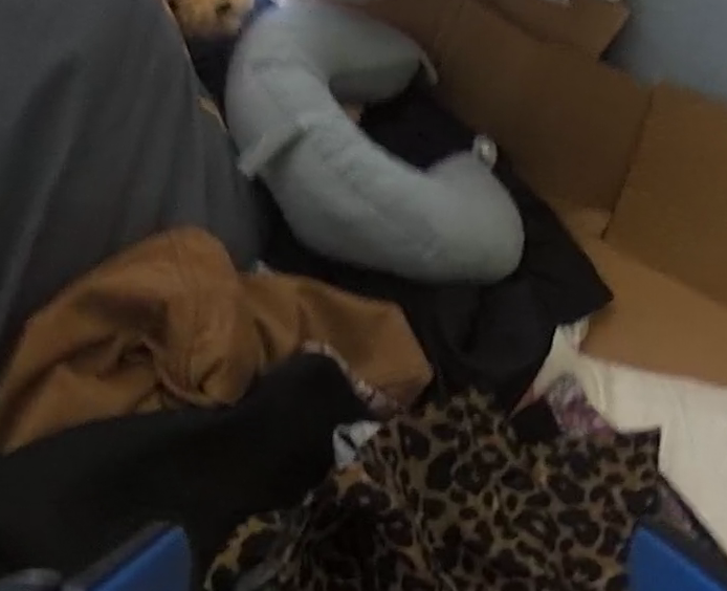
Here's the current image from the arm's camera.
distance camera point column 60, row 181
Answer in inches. 16.6 inches
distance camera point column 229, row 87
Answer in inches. 22.3 inches
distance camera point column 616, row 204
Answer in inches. 30.0 inches
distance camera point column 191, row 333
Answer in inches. 16.6 inches
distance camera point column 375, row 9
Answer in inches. 27.1 inches
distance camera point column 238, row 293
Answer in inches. 17.5 inches
